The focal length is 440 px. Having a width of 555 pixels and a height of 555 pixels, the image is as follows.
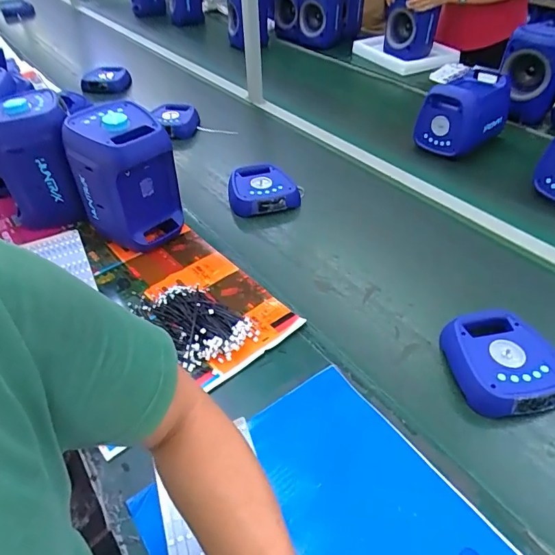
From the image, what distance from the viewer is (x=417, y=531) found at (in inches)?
20.33

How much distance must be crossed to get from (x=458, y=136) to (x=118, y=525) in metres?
1.069

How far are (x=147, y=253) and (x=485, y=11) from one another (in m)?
1.067

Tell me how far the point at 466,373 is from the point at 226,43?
4.834 ft

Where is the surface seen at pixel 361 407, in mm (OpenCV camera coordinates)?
(120, 186, 628)

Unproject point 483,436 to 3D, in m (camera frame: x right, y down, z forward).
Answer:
(0.286, 0.220, 0.609)

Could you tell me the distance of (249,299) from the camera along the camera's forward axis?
31.03 inches

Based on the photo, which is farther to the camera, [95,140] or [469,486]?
[95,140]

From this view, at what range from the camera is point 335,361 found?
69.7 centimetres

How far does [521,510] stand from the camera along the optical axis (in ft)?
1.750

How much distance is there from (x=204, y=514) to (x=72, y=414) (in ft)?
0.457

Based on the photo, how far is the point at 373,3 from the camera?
208.8 cm

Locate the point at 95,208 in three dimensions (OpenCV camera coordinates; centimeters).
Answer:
(-33.8, -12.8, 81.5)

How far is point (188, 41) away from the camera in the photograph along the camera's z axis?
155.0 centimetres

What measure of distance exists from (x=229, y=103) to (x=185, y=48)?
0.325 metres

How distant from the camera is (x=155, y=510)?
534 millimetres

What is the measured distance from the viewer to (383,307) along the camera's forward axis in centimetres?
78.3

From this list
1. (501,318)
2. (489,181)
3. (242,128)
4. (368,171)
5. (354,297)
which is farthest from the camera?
(242,128)

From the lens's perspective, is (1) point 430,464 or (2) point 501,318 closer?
(1) point 430,464

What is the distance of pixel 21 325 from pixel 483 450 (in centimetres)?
58.7

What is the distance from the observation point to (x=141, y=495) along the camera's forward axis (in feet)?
1.788

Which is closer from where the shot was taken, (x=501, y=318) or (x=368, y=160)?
(x=501, y=318)

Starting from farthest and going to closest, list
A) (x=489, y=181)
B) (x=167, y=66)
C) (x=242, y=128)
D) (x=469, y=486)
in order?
(x=167, y=66) > (x=242, y=128) > (x=489, y=181) > (x=469, y=486)
